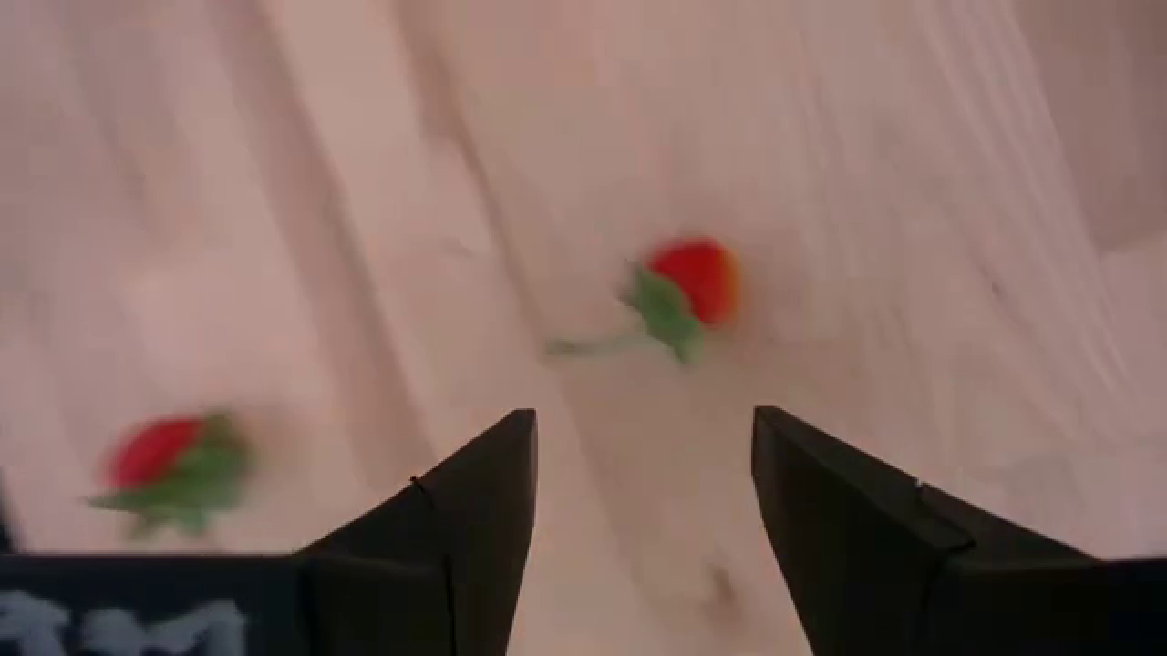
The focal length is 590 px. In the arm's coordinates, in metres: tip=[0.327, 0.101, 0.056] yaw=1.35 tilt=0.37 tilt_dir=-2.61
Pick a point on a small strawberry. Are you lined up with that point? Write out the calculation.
Small strawberry: at (690, 283)
Going straight down, the gripper lands at: (678, 378)
Error right in the image ≈ 0.004 m
Error up in the image ≈ 0.027 m
Image right, in the arm's axes = (cos(yaw), sin(yaw)) = (cos(1.35), sin(1.35)) = (0.219, 0.976)
Image up, in the arm's axes = (-sin(yaw), cos(yaw)) = (-0.976, 0.219)
Move = error right × image right + error up × image up = 0.004 × (0.219, 0.976) + 0.027 × (-0.976, 0.219) = (-0.025, 0.010) m
New position = tip + move = (0.327, 0.101) + (-0.025, 0.010) = (0.302, 0.111) m
Length of the move = √((-0.025)² + 0.010²) = 0.027 m
Lined up (within 0.02 m)? 0.027 ≥ 0.02, so no
